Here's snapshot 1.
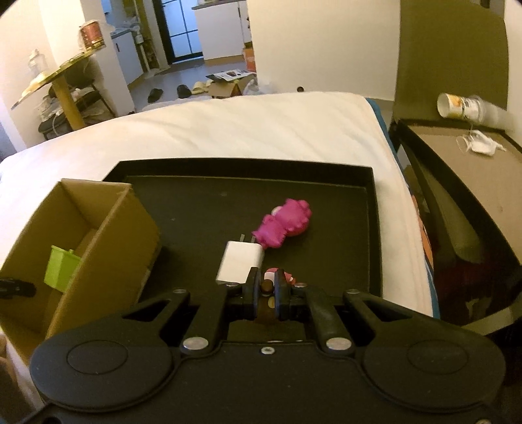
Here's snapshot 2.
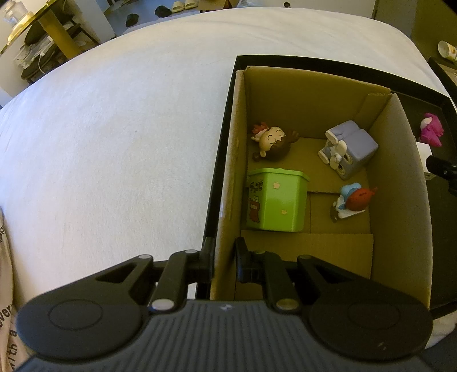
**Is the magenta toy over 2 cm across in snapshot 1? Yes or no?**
Yes.

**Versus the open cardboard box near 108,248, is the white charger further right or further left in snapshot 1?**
right

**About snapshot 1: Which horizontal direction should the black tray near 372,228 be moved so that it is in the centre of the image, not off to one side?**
left

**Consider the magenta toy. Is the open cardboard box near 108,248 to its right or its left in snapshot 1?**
left

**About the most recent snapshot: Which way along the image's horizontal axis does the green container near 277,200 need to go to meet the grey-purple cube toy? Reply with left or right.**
right

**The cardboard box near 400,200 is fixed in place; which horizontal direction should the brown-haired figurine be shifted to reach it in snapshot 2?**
right

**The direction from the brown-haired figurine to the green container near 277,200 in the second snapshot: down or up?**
down

